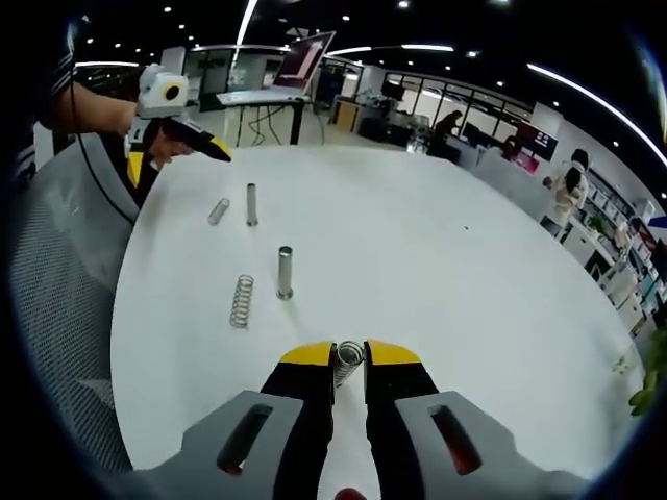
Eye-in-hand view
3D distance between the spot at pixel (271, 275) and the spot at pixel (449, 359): 201 millimeters
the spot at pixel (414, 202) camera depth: 451 millimeters
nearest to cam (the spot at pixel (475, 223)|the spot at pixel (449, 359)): the spot at pixel (449, 359)
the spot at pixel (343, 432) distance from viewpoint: 117 millimeters
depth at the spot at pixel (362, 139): 4138 millimeters
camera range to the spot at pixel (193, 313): 165 millimeters
